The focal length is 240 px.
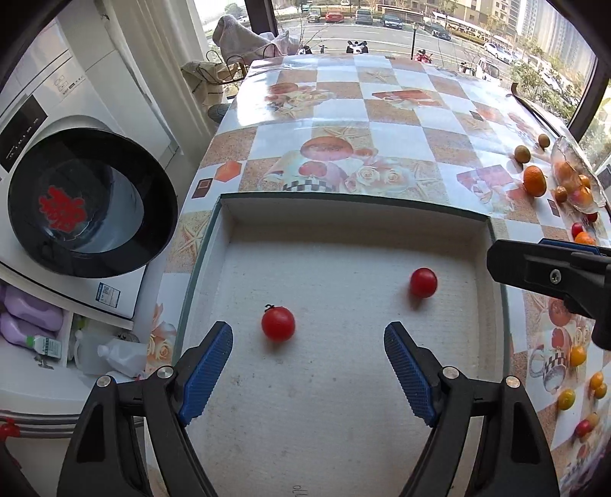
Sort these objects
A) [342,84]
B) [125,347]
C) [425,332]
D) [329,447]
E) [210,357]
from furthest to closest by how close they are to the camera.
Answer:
1. [125,347]
2. [342,84]
3. [425,332]
4. [329,447]
5. [210,357]

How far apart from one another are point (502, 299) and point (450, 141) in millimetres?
199

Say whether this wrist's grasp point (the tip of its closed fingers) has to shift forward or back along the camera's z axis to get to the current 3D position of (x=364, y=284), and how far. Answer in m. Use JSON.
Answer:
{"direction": "forward", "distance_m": 0.030}

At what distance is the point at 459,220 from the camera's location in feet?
0.478

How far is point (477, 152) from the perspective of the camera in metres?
0.207

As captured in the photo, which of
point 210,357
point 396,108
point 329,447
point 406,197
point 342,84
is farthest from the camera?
point 342,84

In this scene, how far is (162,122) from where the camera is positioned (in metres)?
0.923

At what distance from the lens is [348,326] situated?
0.150m

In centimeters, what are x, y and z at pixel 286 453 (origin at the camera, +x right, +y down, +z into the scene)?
(-1.4, 12.8, 11.8)

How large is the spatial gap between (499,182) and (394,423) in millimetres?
259

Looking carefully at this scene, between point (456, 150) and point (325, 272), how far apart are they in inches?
8.36

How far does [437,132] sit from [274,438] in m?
0.340

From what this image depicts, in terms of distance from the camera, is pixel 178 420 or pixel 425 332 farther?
pixel 425 332

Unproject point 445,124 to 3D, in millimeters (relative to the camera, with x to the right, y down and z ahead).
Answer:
(178, -177, 228)

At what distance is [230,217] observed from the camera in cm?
18.1

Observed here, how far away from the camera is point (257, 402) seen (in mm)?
135

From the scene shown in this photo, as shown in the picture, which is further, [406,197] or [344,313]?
[406,197]

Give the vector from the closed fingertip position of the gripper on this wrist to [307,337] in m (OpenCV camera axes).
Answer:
(0.000, 0.015, 0.020)

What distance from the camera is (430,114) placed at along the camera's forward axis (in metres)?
0.238

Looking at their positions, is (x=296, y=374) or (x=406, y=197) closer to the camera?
(x=296, y=374)

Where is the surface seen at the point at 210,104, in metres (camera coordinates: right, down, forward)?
(-0.390, -0.629, 0.734)

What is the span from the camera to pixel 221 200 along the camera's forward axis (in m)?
0.166

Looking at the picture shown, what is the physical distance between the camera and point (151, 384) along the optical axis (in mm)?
61

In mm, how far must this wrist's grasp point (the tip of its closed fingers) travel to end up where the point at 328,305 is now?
31

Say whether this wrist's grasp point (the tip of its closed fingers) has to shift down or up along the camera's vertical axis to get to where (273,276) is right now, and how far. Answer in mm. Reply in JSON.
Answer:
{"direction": "up", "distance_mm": 24}

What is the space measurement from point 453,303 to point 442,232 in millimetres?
55

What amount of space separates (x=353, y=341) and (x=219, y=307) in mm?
100
